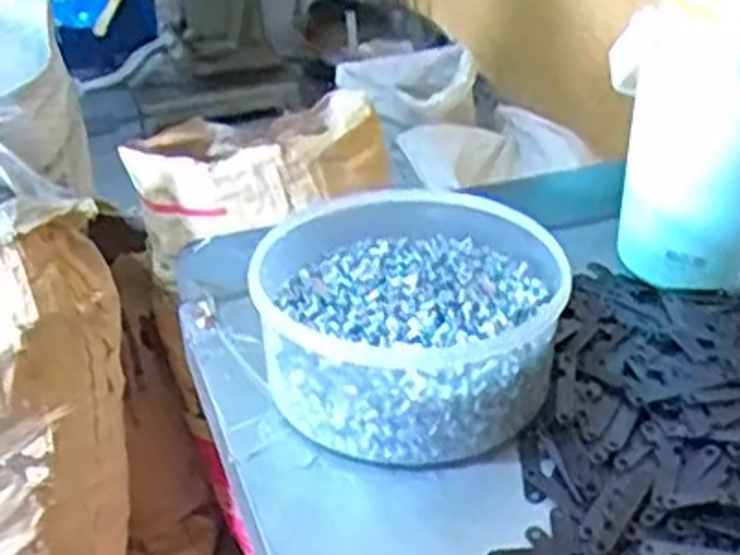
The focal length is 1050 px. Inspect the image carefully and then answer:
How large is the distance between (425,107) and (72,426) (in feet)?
4.132

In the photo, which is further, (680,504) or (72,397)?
(72,397)

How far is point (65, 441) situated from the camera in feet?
4.023

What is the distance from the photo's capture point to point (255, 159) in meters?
1.253

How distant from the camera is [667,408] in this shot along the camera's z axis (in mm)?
485

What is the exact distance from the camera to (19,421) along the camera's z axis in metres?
1.157

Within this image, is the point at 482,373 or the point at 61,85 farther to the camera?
the point at 61,85

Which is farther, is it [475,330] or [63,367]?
[63,367]

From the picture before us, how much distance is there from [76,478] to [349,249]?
80.4 centimetres

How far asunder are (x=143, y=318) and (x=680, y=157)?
110.2 cm

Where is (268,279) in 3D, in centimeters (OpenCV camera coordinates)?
(-5.1, 0.1, 52.6)

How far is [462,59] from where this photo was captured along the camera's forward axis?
7.604 ft

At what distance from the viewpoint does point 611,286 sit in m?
0.601

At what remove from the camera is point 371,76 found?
2.572m

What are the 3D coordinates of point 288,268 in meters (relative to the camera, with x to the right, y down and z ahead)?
(-0.042, -0.005, 0.542)

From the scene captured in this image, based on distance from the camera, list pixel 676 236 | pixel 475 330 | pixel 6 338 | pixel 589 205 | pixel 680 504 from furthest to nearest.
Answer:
pixel 6 338, pixel 589 205, pixel 676 236, pixel 475 330, pixel 680 504

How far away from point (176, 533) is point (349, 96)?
0.718 meters

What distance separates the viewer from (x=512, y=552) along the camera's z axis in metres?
0.430

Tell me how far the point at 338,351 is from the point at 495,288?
0.090 m

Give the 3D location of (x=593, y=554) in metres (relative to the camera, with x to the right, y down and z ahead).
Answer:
(0.092, 0.114, 0.428)

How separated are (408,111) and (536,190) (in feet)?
5.393

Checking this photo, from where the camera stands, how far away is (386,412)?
467 millimetres

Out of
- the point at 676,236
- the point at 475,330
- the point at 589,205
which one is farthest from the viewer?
the point at 589,205
